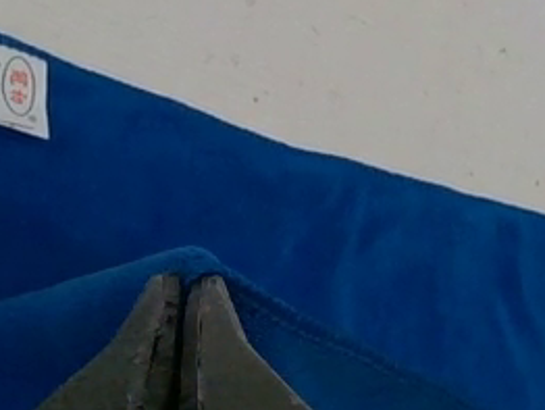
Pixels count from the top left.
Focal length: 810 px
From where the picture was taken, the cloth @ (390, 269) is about 34.7 centimetres away.
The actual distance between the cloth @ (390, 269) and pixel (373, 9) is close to 12.4 centimetres.
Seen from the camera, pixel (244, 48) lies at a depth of 33.7 centimetres.
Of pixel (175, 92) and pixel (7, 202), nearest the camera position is pixel (7, 202).
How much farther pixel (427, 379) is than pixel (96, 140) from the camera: 4.6 centimetres.
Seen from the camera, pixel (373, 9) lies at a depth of 38.0 centimetres.
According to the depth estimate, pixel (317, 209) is 33.5 centimetres from the camera.
